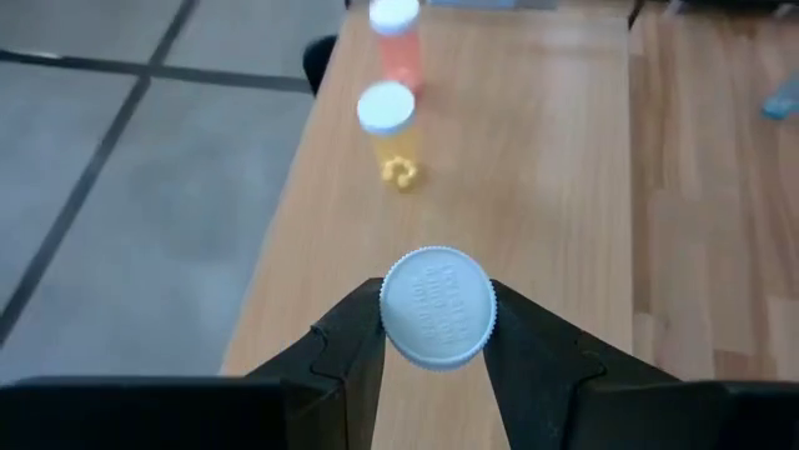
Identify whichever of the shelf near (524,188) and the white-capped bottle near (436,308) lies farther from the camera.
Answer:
The shelf.
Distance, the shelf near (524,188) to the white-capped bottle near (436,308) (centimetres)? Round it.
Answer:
Approximately 16 cm.
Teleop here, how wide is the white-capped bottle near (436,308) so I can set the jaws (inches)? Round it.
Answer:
Approximately 1 in.
